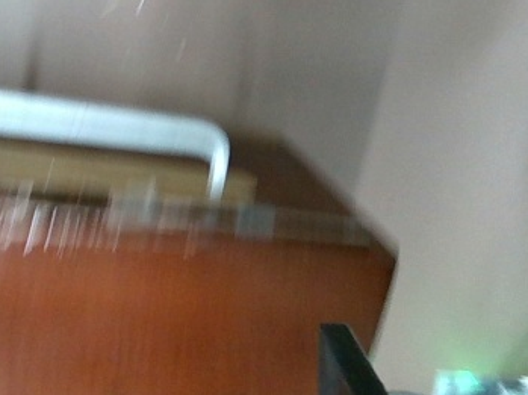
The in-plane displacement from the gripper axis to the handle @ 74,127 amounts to 0.052 metres left and 0.047 metres up.
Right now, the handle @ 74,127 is 0.184 metres from the gripper tips.
